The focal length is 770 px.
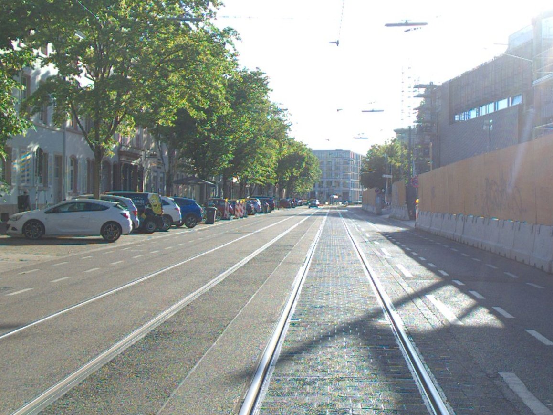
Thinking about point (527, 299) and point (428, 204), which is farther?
point (428, 204)

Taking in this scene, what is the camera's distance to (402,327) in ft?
30.2

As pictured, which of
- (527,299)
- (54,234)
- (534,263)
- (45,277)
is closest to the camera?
(527,299)

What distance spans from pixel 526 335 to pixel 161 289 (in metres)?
6.44

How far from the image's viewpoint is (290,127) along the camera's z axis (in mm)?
70594

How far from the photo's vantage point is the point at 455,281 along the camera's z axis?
14.5 meters

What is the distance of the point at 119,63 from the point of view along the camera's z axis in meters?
29.3

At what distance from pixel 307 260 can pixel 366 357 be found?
38.7ft

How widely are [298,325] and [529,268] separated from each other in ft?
33.4

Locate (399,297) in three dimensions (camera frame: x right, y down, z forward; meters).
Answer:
(1.96, 1.36, 12.18)

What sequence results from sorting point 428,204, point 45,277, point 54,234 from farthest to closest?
1. point 428,204
2. point 54,234
3. point 45,277

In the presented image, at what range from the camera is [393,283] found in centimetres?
1399

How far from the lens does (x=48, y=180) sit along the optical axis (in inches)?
1534

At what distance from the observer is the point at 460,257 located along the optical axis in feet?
68.6

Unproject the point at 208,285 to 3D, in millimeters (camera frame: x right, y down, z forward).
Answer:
(-1205, 1329, 13932)

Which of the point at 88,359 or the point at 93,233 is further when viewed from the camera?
the point at 93,233

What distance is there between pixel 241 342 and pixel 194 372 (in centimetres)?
135

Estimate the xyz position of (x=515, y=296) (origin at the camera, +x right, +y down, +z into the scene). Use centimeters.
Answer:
(394, 140, 1252)

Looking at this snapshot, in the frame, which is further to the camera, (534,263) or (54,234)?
(54,234)

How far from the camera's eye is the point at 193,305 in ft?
36.5

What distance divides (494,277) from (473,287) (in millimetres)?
2168

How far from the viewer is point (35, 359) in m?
7.53

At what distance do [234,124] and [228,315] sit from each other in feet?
155
